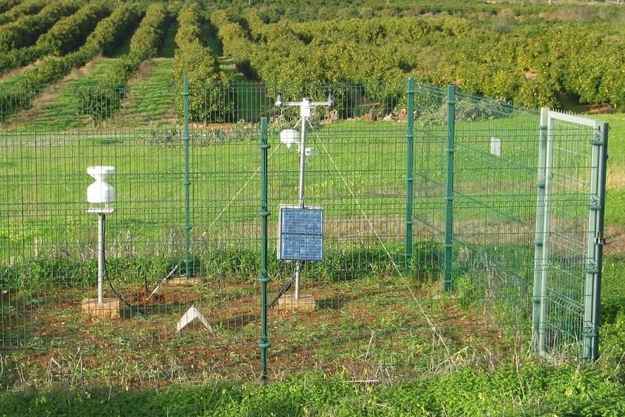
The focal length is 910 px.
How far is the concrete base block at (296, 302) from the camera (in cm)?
778.5
